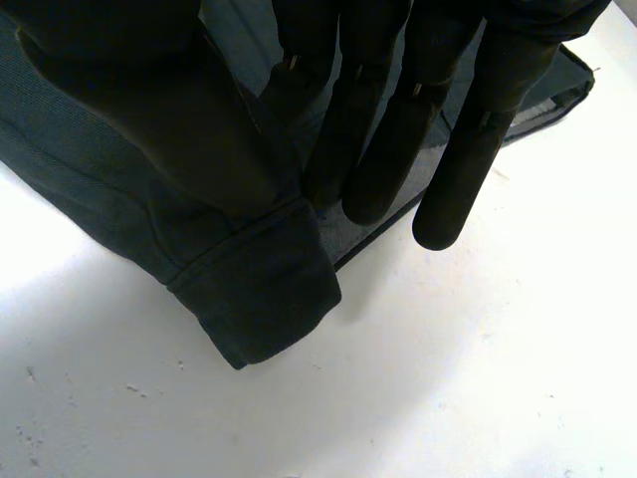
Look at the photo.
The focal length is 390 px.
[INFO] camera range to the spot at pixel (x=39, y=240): 13.6 cm
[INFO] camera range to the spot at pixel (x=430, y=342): 18.4 cm
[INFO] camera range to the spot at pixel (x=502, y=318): 20.9 cm
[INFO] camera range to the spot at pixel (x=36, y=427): 11.6 cm
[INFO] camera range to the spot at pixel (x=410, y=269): 19.7 cm
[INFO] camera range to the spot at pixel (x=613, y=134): 36.2 cm
